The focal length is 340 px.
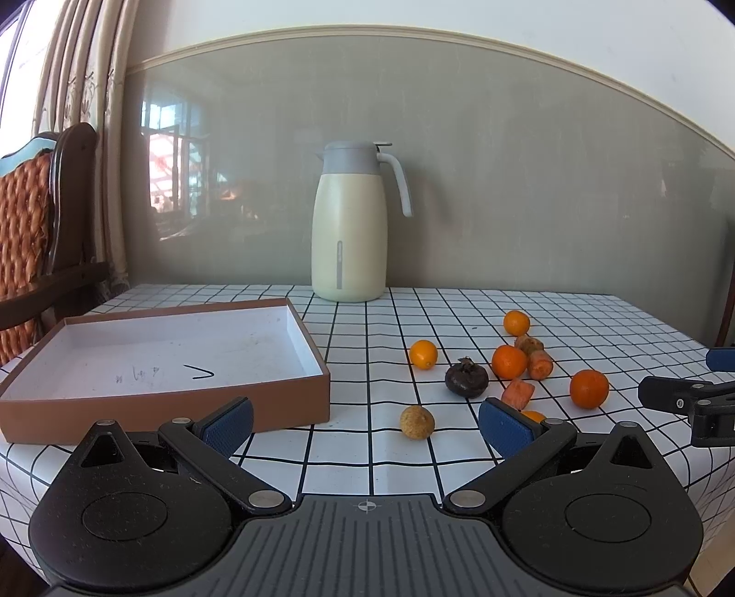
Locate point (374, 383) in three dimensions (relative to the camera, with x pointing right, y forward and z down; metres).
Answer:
(0.006, 0.347, 0.067)

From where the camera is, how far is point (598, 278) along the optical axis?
2.372 feet

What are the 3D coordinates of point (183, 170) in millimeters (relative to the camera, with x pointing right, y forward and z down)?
(-410, 640, -330)

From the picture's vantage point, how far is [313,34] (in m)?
0.546

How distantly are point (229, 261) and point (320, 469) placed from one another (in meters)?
0.597

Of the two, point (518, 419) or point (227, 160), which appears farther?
point (227, 160)

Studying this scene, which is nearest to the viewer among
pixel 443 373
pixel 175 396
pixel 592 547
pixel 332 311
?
pixel 592 547

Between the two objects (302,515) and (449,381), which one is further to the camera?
(449,381)

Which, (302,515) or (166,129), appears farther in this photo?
(166,129)

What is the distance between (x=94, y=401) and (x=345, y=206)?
456mm

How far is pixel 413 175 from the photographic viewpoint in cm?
65.6

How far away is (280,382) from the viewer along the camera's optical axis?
0.833ft

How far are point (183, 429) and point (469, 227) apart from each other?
697mm

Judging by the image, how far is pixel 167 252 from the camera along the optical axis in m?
0.699

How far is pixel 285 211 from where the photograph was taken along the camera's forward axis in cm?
67.8

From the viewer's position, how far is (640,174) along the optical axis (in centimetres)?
63.2

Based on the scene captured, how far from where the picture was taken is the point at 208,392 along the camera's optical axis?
0.234 meters

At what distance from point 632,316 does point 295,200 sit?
0.750m

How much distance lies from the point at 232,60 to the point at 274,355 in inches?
26.06

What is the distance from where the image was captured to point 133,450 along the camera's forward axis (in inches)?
2.68

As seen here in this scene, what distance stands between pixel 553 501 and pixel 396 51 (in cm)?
78.4

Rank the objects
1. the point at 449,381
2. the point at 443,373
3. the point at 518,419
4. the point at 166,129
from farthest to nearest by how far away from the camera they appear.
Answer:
the point at 166,129
the point at 443,373
the point at 449,381
the point at 518,419

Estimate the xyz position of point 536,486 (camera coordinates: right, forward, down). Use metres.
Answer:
(0.036, 0.061, 0.036)
